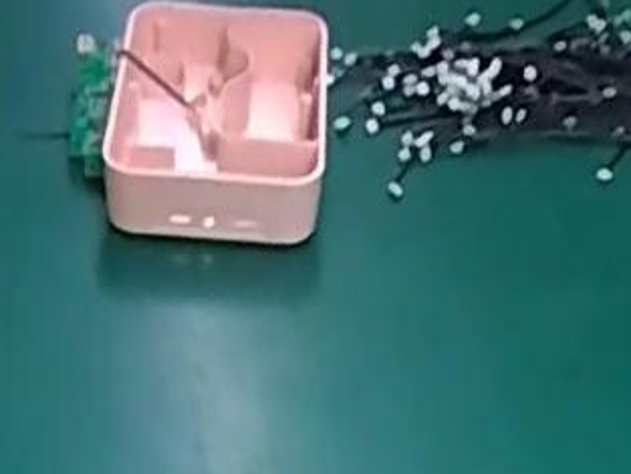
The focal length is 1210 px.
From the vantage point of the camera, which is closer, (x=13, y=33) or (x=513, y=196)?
(x=513, y=196)

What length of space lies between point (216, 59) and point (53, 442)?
8.79 inches

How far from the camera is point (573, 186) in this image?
1.968 feet

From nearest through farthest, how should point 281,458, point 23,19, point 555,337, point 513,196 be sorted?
point 281,458 → point 555,337 → point 513,196 → point 23,19

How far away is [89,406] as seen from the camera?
491mm

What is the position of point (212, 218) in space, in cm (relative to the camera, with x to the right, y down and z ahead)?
(-4.6, -0.8, 53.8)

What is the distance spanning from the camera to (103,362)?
508mm

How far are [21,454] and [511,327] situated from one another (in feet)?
0.714

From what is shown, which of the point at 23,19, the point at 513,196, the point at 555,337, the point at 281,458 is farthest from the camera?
the point at 23,19

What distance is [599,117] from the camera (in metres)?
0.633

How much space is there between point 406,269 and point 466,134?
0.316 feet

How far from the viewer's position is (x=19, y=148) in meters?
0.579

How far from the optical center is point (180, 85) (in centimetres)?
61.2

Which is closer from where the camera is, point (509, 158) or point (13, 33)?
point (509, 158)

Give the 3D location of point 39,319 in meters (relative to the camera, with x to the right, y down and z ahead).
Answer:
(-0.119, 0.036, 0.513)

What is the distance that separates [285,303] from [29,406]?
123mm

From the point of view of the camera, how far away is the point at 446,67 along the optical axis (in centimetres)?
62.5

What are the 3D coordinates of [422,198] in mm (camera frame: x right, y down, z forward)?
(51, -18, 589)

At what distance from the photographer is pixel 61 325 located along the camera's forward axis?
0.514 metres

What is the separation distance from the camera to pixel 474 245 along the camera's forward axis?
56.6cm

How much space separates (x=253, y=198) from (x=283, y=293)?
45 millimetres

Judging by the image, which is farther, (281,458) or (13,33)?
(13,33)
